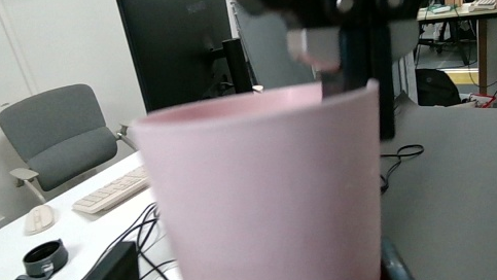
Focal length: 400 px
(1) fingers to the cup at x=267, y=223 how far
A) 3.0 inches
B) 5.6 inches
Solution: A
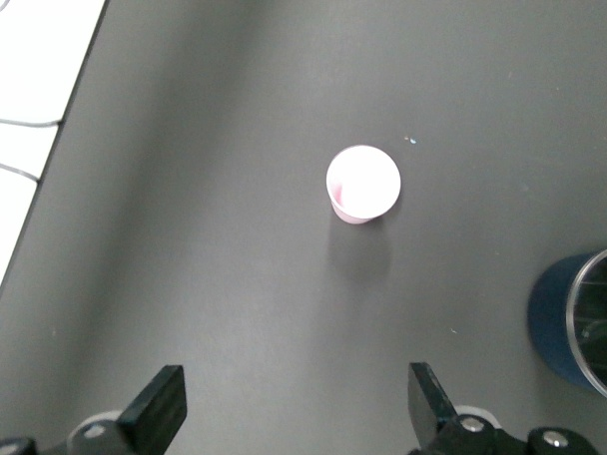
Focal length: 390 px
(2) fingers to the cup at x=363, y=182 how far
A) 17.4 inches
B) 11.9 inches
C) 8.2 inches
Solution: B
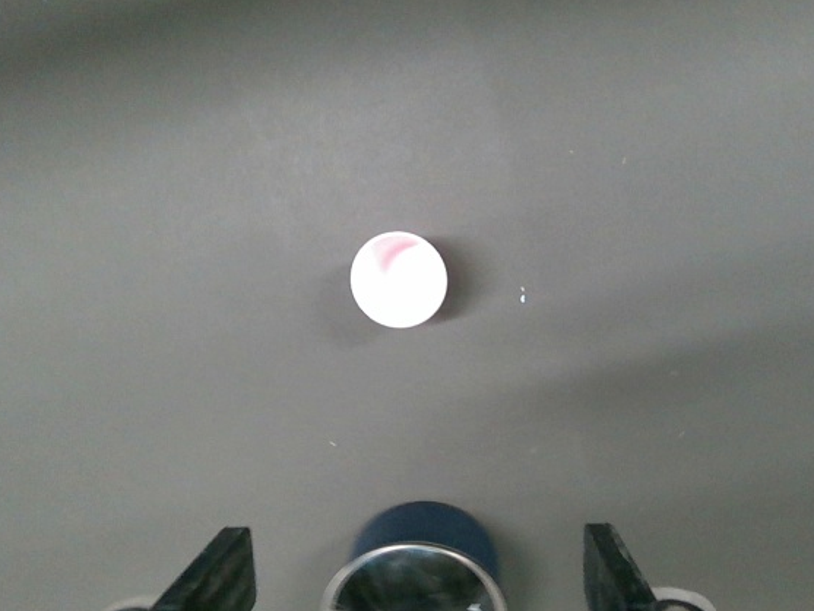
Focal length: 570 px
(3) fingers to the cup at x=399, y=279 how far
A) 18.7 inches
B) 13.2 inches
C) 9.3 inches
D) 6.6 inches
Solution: B
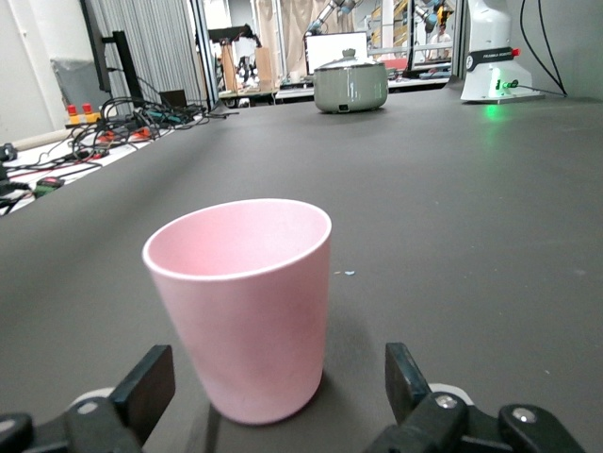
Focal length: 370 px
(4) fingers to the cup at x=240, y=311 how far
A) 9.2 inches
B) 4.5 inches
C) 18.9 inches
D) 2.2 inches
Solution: D
